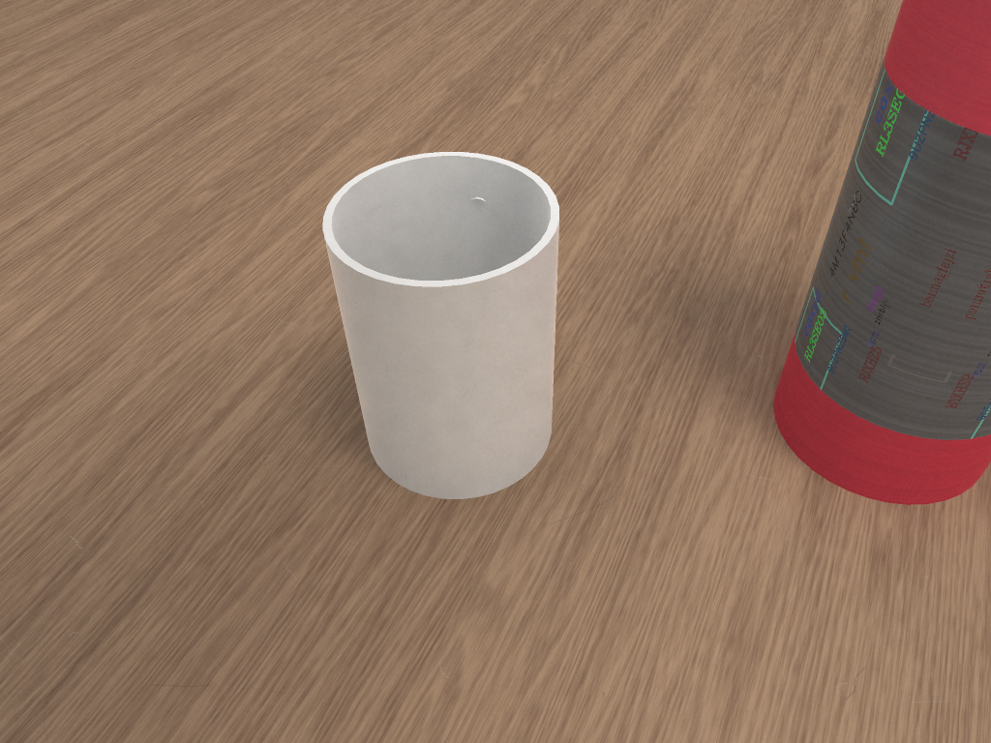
Q1. What's the physical length of the mug? Tell me briefly.
A1. 136 millimeters, roughly.

Q2. How far from the camera would you say the mug is? Tell me briefly.
A2. About 262 millimeters.

Q3. Quick one: is the mug under 100 millimeters wide?
A3. yes

